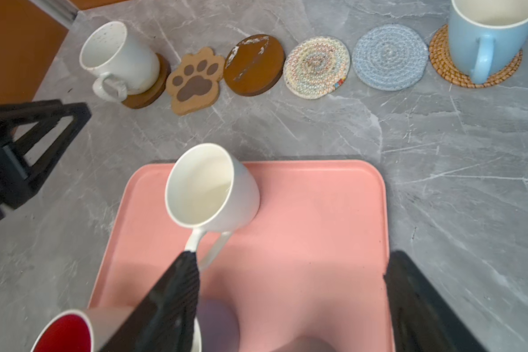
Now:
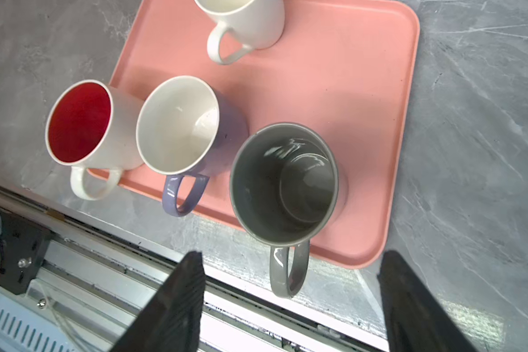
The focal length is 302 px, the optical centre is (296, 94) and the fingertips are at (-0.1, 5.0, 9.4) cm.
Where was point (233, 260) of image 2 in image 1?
out of view
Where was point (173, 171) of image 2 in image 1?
out of view
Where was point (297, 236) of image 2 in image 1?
out of view
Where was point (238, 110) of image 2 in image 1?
[225, 304]
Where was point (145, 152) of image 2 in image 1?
out of view
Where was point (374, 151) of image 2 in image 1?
[368, 329]
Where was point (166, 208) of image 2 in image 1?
out of view
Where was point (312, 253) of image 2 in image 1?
out of view
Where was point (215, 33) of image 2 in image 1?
[191, 240]
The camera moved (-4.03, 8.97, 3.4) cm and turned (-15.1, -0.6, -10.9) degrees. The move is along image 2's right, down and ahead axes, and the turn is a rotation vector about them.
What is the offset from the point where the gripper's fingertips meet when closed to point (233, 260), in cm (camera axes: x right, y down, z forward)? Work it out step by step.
In image 1: out of view, so can't triangulate
Depth ~ 31.8 cm
Right of the camera ~ -6.7 cm
Down from the camera ~ 16.4 cm
Offset = (right, down, depth) - fingertips = (-6.7, 16.4, 31.8) - (-0.1, 5.0, 9.4) = (-6.6, 11.4, 22.4) cm
Between the fingers? no
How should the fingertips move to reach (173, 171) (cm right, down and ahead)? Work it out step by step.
In image 1: out of view, so can't triangulate
Depth ~ 27.8 cm
Right of the camera ~ -11.3 cm
Down from the camera ~ 6.6 cm
Offset = (right, down, depth) - fingertips = (-11.3, 6.6, 27.8) - (-0.1, 5.0, 9.4) = (-11.2, 1.6, 18.4) cm
Between the fingers? no
